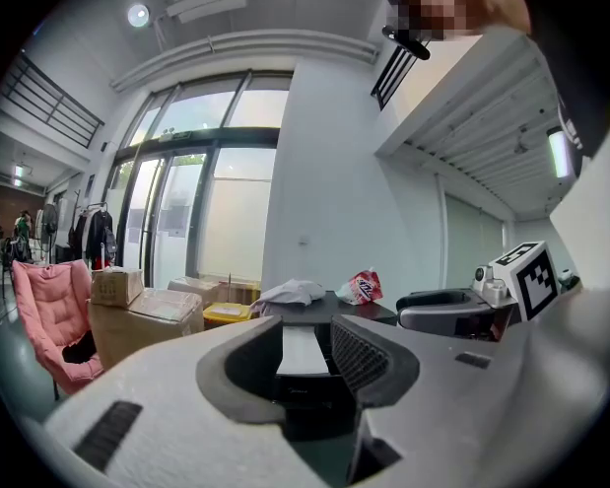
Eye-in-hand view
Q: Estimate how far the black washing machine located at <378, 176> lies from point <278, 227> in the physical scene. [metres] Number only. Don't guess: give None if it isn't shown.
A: None
Q: depth of point <272, 125>
[metres] Number only.
A: 1.74
